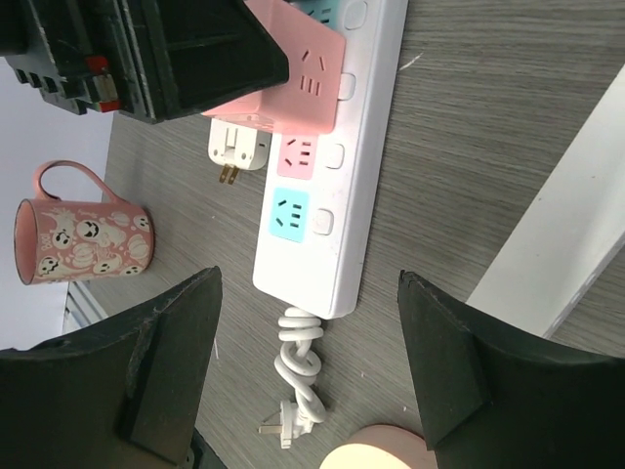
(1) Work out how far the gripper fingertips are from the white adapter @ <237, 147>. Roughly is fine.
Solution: 202mm, roughly.
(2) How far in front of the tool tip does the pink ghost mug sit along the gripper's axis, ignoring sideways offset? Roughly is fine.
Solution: Approximately 150mm.
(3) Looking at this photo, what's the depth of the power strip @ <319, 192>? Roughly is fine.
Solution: Around 244mm.
